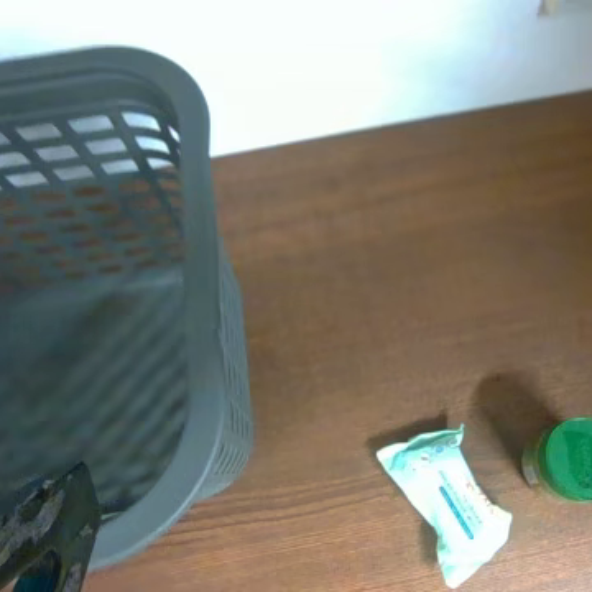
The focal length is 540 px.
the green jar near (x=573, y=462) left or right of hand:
right
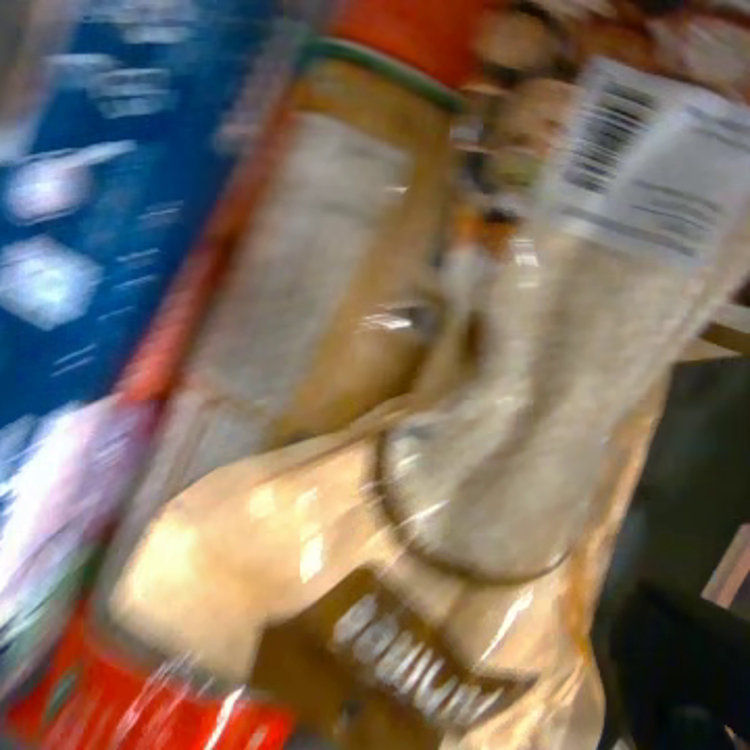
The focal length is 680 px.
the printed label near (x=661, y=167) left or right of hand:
right
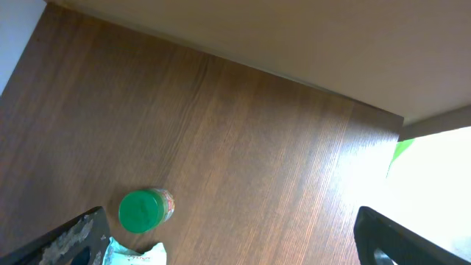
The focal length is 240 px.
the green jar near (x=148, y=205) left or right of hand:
left
